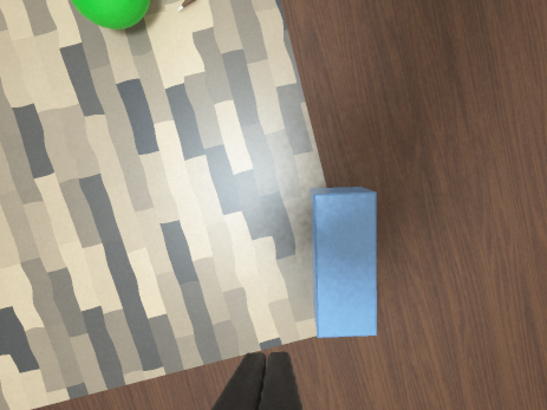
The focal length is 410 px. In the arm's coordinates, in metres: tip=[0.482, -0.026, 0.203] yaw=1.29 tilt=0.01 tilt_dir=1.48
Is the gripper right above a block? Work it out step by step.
Block: at (344, 261)
Spot straight below the gripper: (284, 232)
Gap right in the image ≈ 0.043 m
Gap up in the image ≈ -0.011 m
Image right, in the arm's axes = (cos(yaw), sin(yaw)) = (cos(1.29), sin(1.29)) = (0.277, 0.961)
Image up, in the arm's axes = (-sin(yaw), cos(yaw)) = (-0.961, 0.277)
Move = gap right × image right + gap up × image up = 0.043 × (0.277, 0.961) + (-0.011) × (-0.961, 0.277) = (0.022, 0.038) m
New position = tip + move = (0.482, -0.026) + (0.022, 0.038) = (0.504, 0.012) m
Length of the move = √(0.022² + 0.038²) = 0.044 m
Lined up (within 0.02 m)? 0.044 ≥ 0.02, so no
